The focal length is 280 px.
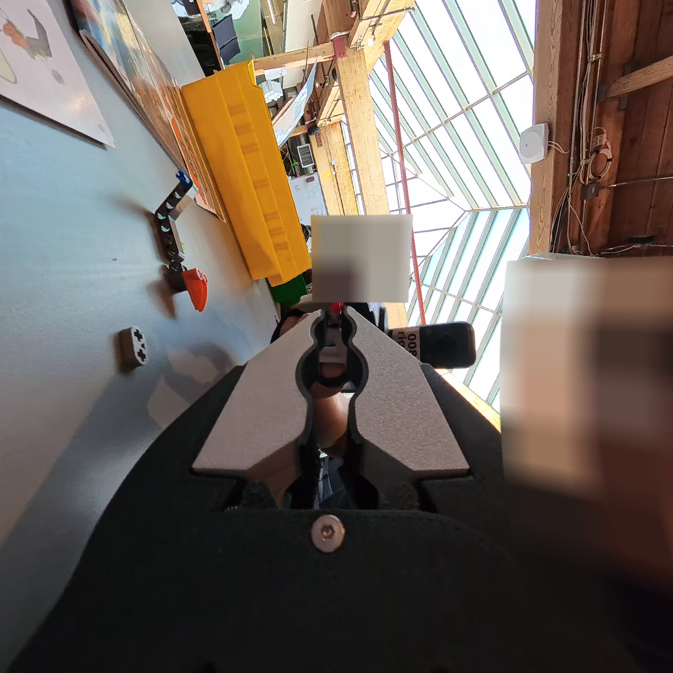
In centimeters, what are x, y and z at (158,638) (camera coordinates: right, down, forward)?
(-2.5, 4.2, 4.0)

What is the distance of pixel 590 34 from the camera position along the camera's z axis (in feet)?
5.988

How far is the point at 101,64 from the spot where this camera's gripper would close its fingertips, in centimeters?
19.1

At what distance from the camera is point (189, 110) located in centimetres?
38.5

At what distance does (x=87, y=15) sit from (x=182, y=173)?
0.285 ft

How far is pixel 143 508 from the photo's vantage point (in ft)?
0.189

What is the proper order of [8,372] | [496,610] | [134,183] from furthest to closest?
1. [134,183]
2. [8,372]
3. [496,610]

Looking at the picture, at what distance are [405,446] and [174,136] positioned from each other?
0.321 m

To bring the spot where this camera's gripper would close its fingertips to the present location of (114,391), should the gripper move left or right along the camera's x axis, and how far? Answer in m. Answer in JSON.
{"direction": "left", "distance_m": 0.072}

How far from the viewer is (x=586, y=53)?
6.158ft

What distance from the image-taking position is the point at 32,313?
0.237ft

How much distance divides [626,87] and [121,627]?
3129 mm

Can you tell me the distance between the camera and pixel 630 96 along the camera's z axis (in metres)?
2.052

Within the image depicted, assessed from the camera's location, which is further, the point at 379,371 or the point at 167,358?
the point at 167,358

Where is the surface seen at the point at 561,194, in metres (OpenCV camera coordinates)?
(1.803, -1.135, 2.260)

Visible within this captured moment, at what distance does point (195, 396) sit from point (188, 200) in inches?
4.72

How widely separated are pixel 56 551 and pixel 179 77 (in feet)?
1.814

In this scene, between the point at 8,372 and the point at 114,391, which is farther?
the point at 114,391

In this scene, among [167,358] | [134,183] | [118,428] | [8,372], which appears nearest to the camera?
[8,372]

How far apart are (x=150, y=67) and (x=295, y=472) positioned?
35.7 cm

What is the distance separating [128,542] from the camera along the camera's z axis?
0.053 m

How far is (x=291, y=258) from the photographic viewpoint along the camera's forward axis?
18.59 inches

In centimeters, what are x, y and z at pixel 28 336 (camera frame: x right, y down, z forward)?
(-7.6, 0.0, 6.9)

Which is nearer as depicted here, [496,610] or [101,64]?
[496,610]

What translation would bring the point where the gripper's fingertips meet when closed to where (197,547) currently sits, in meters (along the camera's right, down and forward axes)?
(-0.023, 0.051, -0.104)

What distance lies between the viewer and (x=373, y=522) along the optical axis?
0.169 ft

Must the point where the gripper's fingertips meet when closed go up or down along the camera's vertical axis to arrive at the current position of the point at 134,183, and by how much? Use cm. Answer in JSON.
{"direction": "up", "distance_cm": 6.9}
